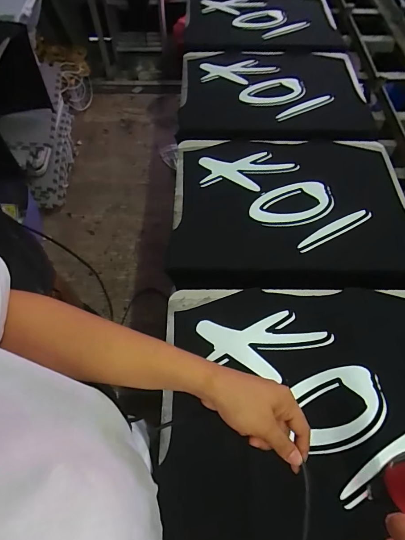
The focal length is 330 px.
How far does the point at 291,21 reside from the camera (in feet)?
3.87

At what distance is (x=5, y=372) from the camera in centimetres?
23.1

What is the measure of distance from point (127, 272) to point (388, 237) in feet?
3.74

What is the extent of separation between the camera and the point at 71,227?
5.384 ft

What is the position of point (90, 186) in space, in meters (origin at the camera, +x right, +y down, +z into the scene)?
(-0.616, -0.459, 1.816)

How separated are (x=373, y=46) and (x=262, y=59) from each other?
0.47m

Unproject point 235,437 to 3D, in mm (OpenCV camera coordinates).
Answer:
(60, 309, 611)

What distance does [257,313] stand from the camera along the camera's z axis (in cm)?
64.3

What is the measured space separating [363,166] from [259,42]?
24.13 inches

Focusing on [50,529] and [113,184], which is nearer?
[50,529]

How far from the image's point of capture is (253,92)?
0.98 m

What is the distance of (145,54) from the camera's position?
2.31 meters

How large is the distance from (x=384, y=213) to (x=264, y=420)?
62.7cm

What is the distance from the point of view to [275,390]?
36.0 cm

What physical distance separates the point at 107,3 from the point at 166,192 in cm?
136.1

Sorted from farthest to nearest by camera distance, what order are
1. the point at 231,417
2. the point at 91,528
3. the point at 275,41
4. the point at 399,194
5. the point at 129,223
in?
the point at 129,223, the point at 275,41, the point at 399,194, the point at 231,417, the point at 91,528

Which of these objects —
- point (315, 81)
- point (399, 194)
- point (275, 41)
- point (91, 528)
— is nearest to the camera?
point (91, 528)

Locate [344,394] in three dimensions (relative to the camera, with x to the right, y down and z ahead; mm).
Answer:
(244, 215, 571)

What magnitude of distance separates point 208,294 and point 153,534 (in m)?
0.41

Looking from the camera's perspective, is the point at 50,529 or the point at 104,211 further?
the point at 104,211

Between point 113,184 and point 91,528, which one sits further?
point 113,184

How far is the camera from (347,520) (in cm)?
48.7

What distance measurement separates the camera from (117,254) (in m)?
1.61
